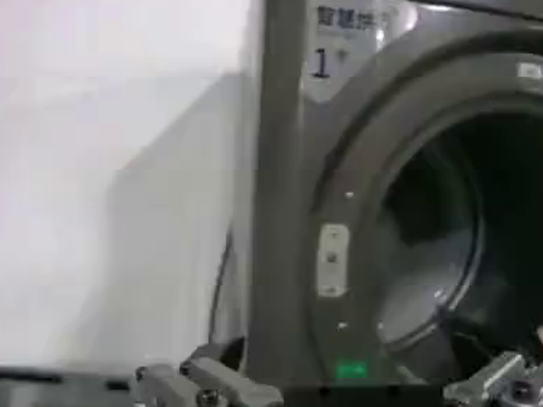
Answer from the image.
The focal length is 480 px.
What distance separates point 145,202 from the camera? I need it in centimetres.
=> ~126 cm.
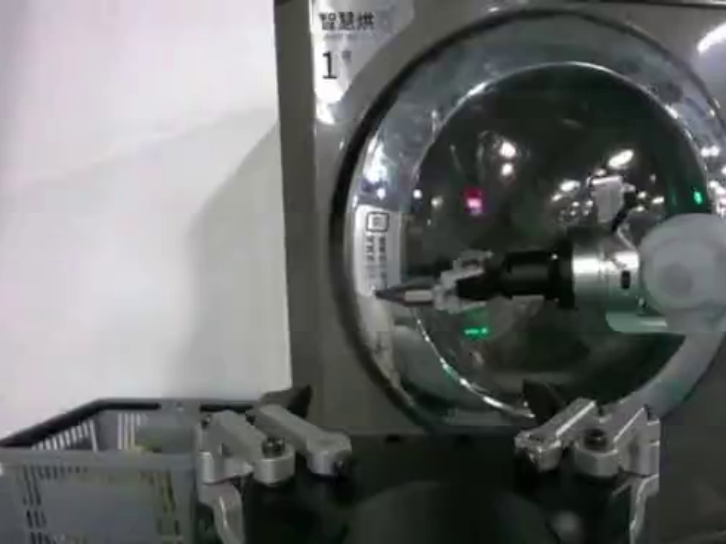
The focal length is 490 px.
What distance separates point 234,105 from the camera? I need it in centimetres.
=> ~133 cm.
